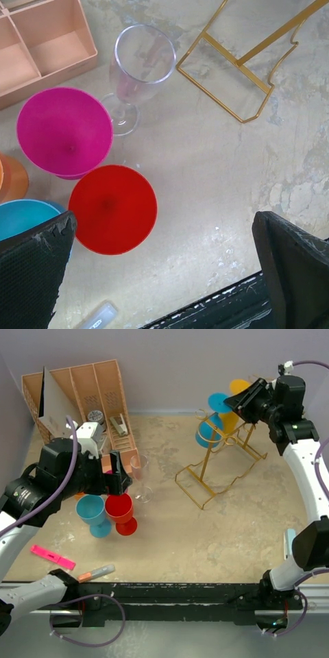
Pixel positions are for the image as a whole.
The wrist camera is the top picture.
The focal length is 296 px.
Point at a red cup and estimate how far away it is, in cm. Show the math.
Location: (112, 209)
Edge pixels: (101, 166), (126, 252)
Span in pixels = sqrt((126 - 101)^2 + (252 - 166)^2) = 90 px
True span: about 8.3 cm
Distance from the camera = focal length * true span / span in pixels = 296 * 8.3 / 90 = 27.3 cm
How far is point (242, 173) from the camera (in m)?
0.514
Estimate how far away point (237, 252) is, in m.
0.497
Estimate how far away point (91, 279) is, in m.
0.416
